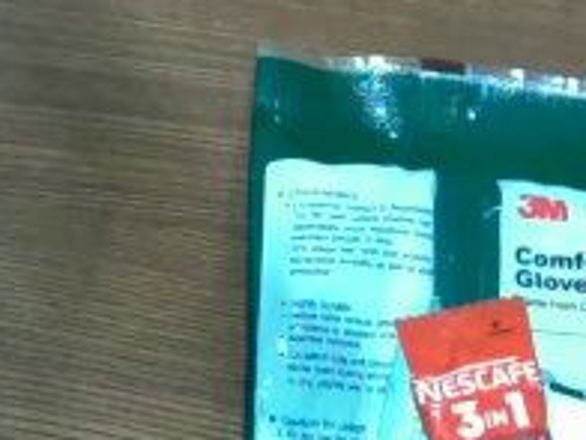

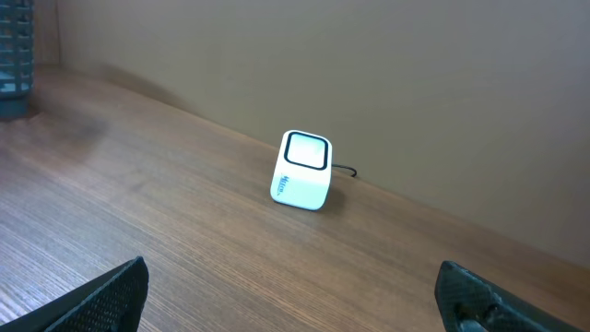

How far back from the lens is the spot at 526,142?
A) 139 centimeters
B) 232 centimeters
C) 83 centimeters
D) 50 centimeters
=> D
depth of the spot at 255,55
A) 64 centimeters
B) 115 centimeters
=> A
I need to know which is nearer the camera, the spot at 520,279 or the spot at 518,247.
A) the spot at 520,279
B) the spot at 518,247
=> A
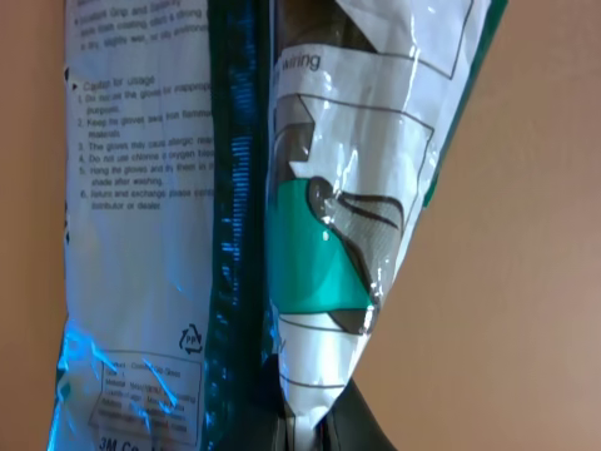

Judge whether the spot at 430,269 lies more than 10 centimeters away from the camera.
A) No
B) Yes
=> B
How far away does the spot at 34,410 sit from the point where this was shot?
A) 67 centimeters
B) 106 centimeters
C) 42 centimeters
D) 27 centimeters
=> D
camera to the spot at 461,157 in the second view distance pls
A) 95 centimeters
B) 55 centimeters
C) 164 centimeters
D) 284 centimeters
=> B
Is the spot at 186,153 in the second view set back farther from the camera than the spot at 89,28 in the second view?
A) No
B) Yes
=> A
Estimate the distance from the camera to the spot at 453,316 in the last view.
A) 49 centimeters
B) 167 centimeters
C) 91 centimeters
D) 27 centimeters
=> D
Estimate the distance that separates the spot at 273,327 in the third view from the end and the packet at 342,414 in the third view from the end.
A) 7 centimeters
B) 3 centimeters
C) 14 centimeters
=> B
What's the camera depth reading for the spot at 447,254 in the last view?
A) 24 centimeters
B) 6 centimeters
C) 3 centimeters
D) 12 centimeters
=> A
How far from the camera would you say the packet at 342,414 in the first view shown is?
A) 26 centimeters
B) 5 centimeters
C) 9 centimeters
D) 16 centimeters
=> A
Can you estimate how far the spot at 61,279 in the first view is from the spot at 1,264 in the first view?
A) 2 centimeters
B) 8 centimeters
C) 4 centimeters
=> A
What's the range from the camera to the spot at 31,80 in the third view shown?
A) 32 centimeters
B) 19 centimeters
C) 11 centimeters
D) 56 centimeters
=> B
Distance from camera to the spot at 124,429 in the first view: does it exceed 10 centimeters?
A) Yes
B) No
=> A
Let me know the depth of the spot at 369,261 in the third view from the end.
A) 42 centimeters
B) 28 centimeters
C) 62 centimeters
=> B
